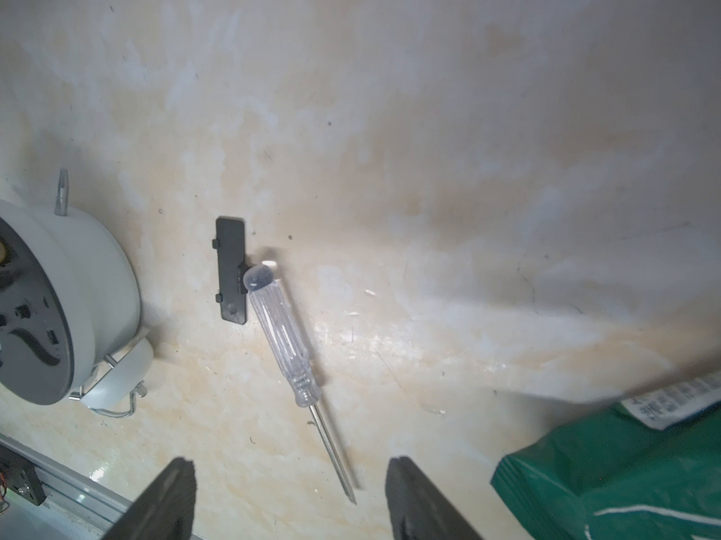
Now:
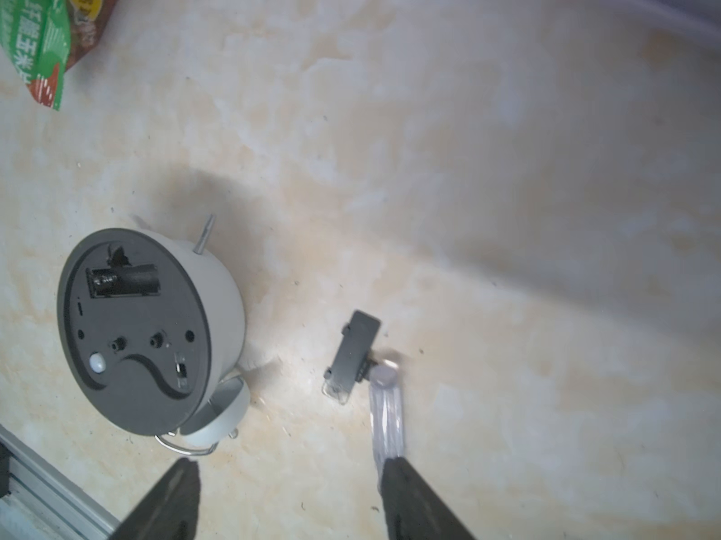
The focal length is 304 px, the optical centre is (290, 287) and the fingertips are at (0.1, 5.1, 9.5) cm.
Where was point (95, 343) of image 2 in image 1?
out of view
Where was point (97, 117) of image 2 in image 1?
out of view
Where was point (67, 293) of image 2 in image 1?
out of view
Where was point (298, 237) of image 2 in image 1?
[142, 160]
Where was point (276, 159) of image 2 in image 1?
[92, 82]
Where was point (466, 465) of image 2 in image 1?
[374, 348]
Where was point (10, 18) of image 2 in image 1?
out of view
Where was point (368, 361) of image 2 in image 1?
[243, 268]
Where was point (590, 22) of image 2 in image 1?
out of view
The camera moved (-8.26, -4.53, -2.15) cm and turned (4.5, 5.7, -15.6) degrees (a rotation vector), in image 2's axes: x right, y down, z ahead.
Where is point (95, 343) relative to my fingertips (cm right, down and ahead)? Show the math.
Same point in image 1: out of view, so can't triangulate
Estimated depth ≈ 19.4 cm
Right of the camera ≈ -12.5 cm
Down from the camera ≈ 3.3 cm
From the fingertips = (right, down, depth) − fingertips = (-12.5, 3.3, 19.4) − (0.1, 5.1, 9.5) = (-12.6, -1.8, 9.9) cm
Would the fingertips close on that exact spot? no
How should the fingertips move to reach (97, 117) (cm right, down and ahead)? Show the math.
Same point in image 1: out of view, so can't triangulate
Estimated depth ≈ 22.9 cm
Right of the camera ≈ -14.6 cm
Down from the camera ≈ -12.0 cm
From the fingertips = (right, down, depth) − fingertips = (-14.6, -12.0, 22.9) − (0.1, 5.1, 9.5) = (-14.7, -17.1, 13.4) cm
Would the fingertips close on that exact spot? no
